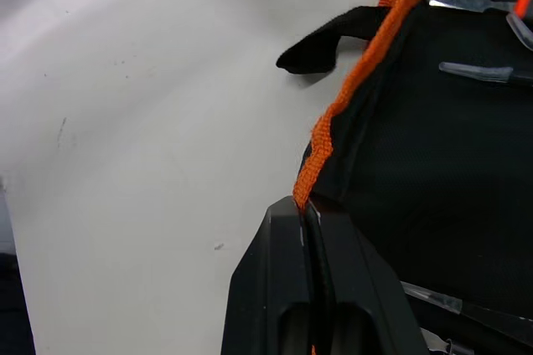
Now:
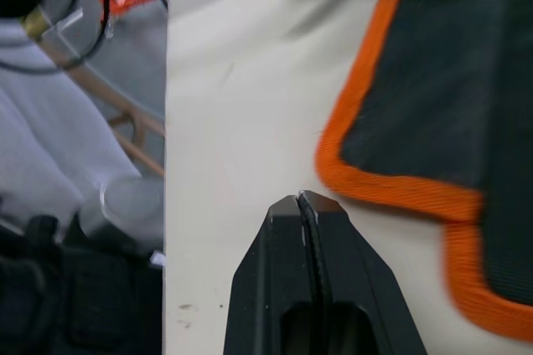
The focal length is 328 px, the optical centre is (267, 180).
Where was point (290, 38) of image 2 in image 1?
[124, 115]
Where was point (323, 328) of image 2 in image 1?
on the gripper
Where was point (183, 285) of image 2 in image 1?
out of view
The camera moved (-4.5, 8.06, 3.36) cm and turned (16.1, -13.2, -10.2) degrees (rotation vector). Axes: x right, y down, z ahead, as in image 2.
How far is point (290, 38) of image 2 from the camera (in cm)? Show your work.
Match in image 1: (124, 115)
Lens distortion: small
Corrected for the turn = (124, 115) rotated by (-16.1, 13.2, 10.2) degrees = (214, 193)
Parallax in y = 193 - 38 = 155 px
Pixels from centre = 193 - 180 = 13 px
Depth = (focal length * move down - pixels from centre * move ahead) / parallax = (328 * 8.06 - 13 * 3.36) / 155 = (2643.68 - 43.68) / 155 = 2600 / 155 = 16.8 cm
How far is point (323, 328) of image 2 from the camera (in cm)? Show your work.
Match in image 1: it moves with the camera, so can't triangulate
Depth ~ 6.1 cm
